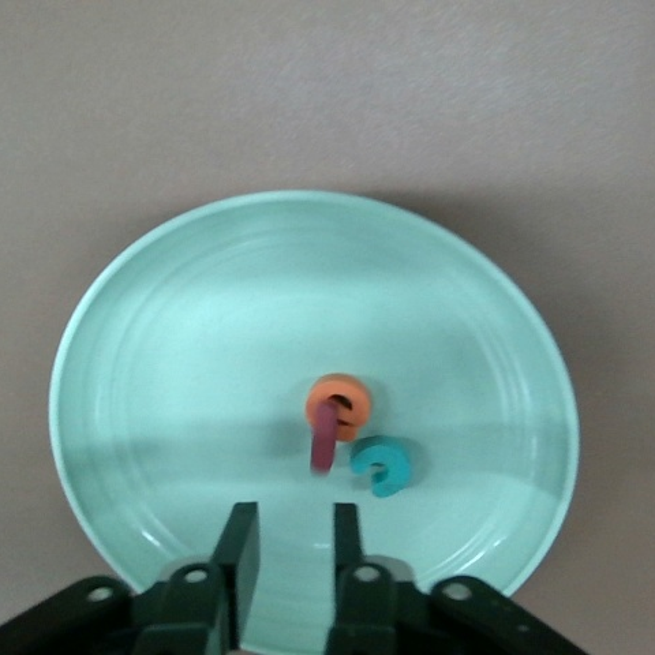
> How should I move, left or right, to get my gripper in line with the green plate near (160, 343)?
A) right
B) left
B)
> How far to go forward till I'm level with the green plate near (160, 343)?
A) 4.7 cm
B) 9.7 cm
A)
